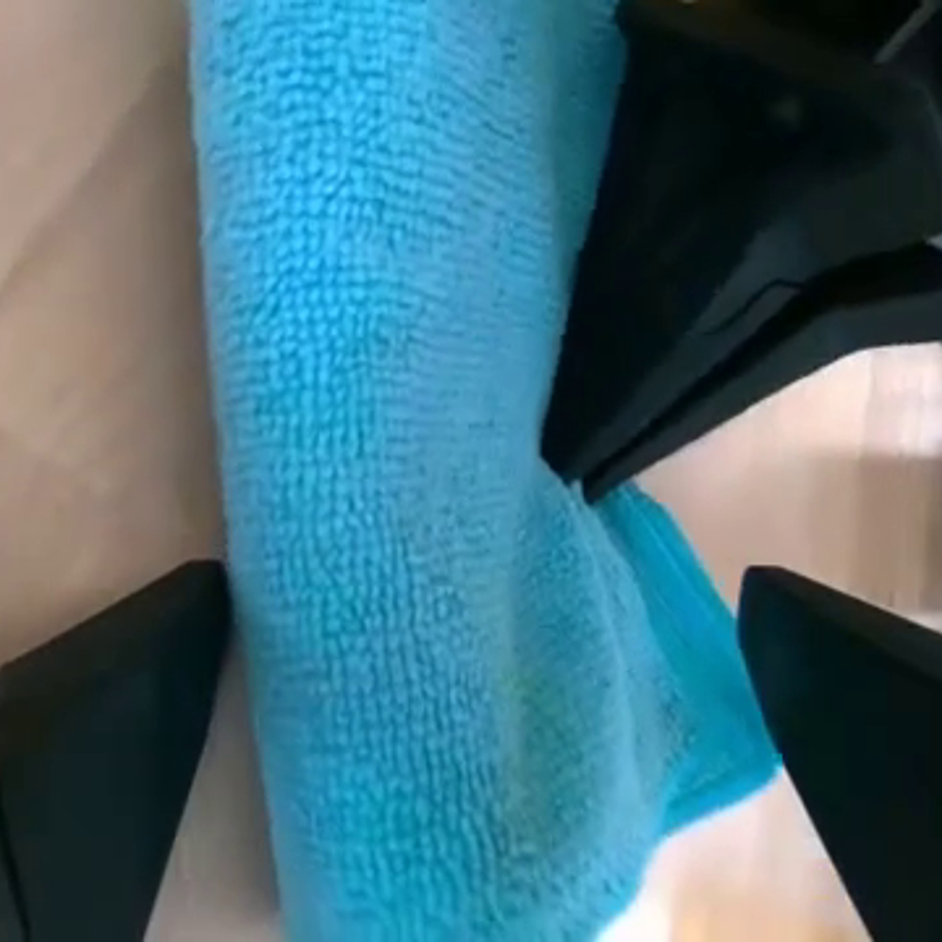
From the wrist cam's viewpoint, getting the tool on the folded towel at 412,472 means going up.
